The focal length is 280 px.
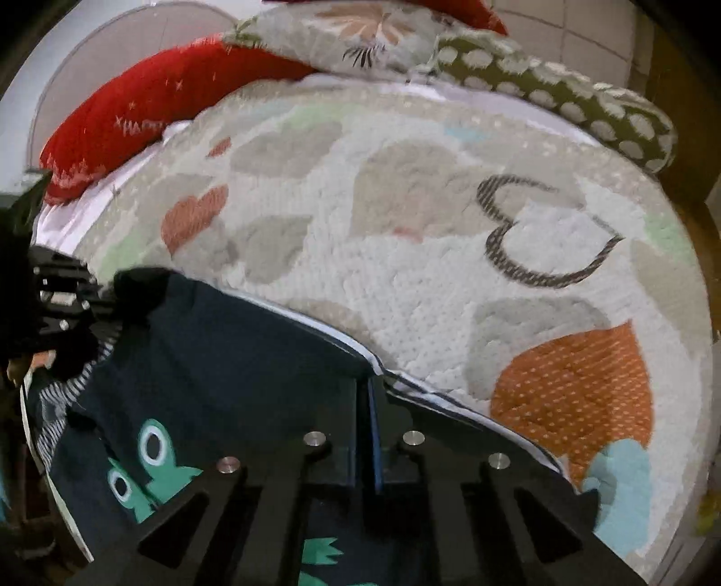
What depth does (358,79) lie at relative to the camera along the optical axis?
0.335 metres

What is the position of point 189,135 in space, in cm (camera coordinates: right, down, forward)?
(-28.5, -29.8, 33.7)

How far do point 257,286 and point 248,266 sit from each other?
0.81 inches

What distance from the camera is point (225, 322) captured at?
0.481ft

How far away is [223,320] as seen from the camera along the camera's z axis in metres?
0.147

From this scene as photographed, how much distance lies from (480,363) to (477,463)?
6.9 centimetres

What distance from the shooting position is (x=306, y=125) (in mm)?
255

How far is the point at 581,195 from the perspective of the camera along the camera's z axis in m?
0.162

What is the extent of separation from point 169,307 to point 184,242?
0.266 ft

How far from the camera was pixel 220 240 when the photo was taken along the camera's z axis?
196mm

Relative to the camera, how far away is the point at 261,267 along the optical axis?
174 mm

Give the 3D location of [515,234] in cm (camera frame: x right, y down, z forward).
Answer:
(10.3, -4.9, 15.3)

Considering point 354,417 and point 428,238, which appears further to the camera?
point 428,238

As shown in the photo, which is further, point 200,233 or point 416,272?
point 200,233

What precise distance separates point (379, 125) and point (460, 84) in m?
0.201

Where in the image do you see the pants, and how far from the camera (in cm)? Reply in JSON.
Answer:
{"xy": [216, 360], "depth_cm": 13.8}

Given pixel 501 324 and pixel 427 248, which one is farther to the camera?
pixel 427 248

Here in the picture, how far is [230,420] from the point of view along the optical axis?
0.400ft
